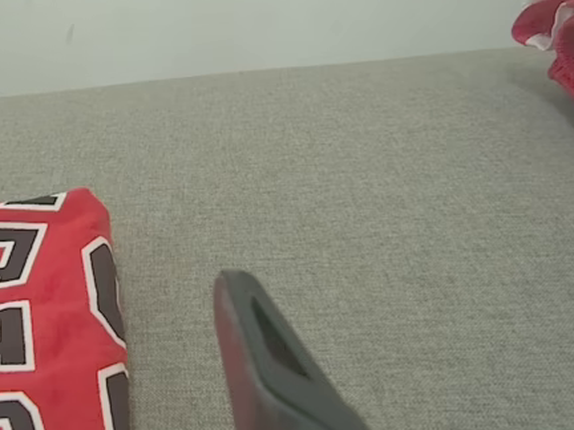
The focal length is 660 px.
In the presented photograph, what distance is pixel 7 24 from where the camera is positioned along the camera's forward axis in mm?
591

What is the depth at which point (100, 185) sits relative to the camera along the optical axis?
0.307 m

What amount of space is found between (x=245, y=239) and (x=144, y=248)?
0.041 metres

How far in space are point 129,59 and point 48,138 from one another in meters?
0.290

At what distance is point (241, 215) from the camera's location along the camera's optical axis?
11.16 inches

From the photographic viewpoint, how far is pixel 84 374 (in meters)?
0.173

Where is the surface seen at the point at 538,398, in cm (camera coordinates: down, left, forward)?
(5.4, -7.2, 21.1)

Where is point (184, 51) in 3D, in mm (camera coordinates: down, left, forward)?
(-157, 99, 631)

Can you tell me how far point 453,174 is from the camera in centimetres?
32.0

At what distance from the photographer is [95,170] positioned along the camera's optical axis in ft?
1.051

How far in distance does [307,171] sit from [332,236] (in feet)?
0.177

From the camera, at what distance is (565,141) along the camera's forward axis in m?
0.352

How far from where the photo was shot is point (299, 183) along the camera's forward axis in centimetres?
30.9

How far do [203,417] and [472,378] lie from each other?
0.083m

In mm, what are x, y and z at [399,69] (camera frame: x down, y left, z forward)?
(-93, -67, 461)

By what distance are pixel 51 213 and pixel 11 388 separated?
0.070m

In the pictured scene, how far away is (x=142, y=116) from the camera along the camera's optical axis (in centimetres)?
38.6
